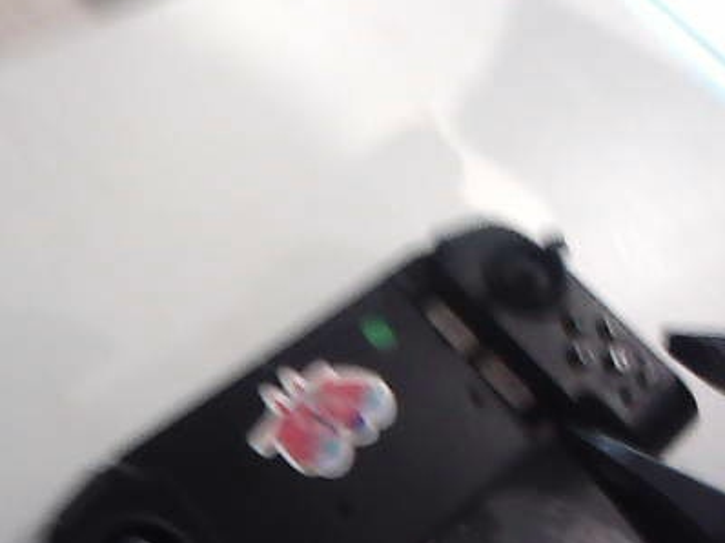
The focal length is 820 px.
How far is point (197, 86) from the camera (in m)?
0.35
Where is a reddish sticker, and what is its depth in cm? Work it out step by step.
Location: (326, 412)
Edges: (267, 405), (378, 432)
Size in the image = sqrt((378 - 267)^2 + (432 - 405)^2) = 114 px
Physical size: about 3.8 cm
Depth = focal length * physical size / size in the image = 820 * 3.8 / 114 = 27.3 cm
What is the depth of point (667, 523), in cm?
24.6
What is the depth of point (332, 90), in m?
0.37
